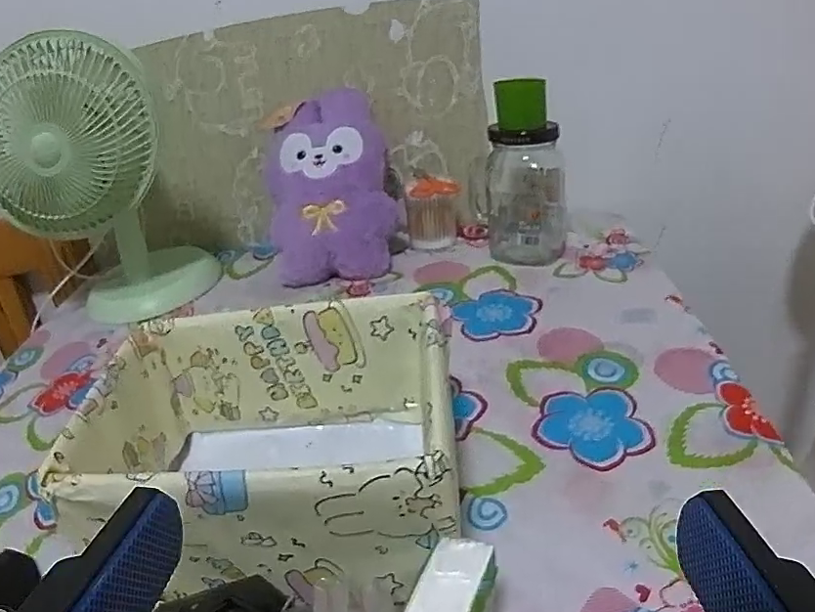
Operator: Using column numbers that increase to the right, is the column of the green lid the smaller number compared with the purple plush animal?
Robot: no
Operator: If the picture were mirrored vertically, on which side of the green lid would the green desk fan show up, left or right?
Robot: left
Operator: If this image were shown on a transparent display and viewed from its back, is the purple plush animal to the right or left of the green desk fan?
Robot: left
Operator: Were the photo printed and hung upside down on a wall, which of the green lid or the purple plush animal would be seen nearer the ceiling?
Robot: the purple plush animal
